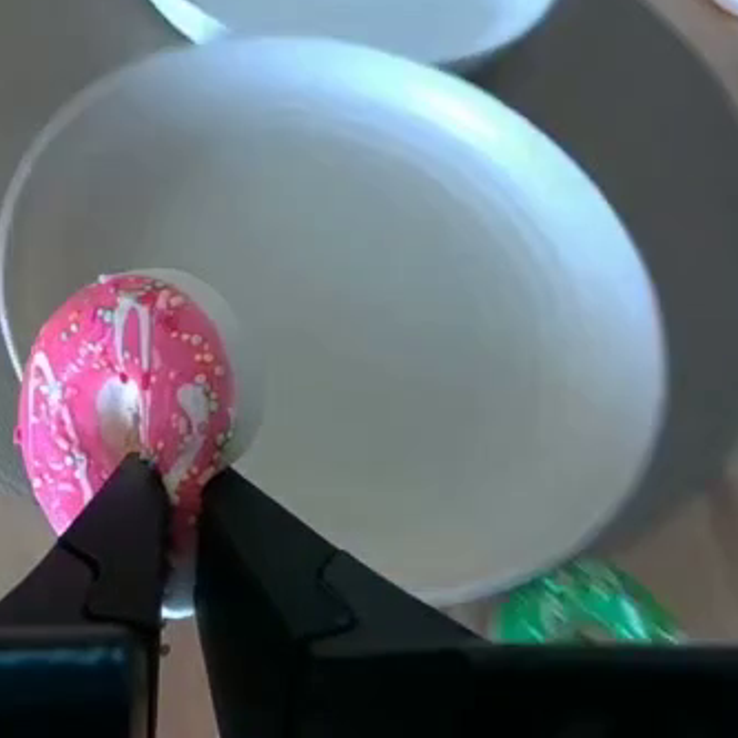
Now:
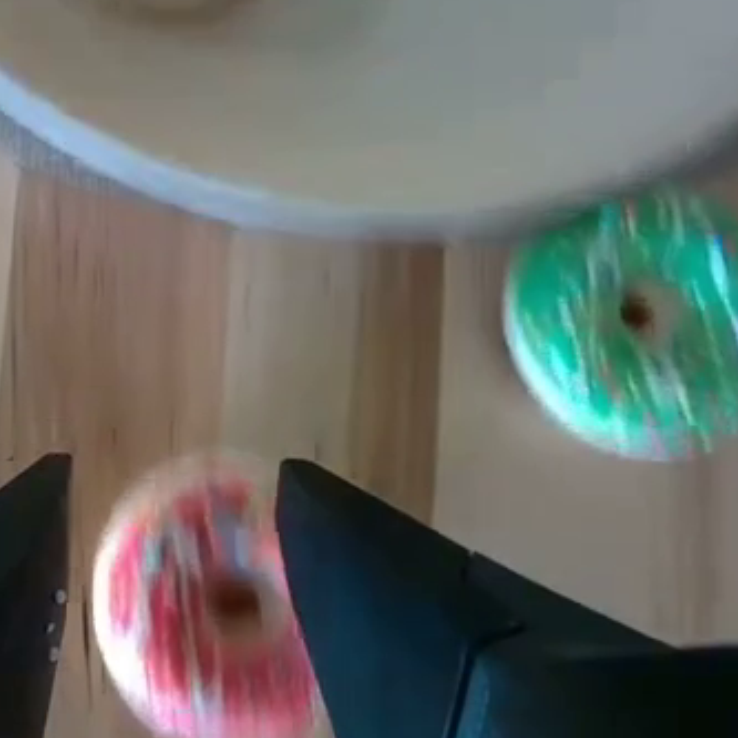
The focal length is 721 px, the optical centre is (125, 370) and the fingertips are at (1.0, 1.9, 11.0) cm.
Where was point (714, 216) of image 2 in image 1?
[622, 580]
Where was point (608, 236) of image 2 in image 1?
[552, 596]
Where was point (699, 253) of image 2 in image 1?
[618, 606]
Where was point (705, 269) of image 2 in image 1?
[626, 618]
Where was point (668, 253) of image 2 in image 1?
[597, 605]
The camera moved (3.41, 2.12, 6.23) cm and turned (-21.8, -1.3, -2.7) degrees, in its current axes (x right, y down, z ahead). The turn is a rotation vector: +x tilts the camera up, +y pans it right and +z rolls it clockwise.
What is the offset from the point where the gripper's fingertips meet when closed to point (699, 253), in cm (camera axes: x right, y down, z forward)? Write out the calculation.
Same point in image 1: (618, 606)
Lens distortion: too large to triangulate
Depth by eye ~ 12.3 cm
Right of the camera = (x - centre x) * depth / focal length = (699 - 125) * 12.3 / 721 = 9.8 cm
Down from the camera = (y - centre y) * depth / focal length = (253 - 370) * 12.3 / 721 = -2.0 cm
From the fingertips = (right, down, depth) - fingertips = (9.8, -2.0, 12.3) - (1.0, 1.9, 11.0) = (8.8, -3.9, 1.3) cm
Would the fingertips close on that exact spot? no
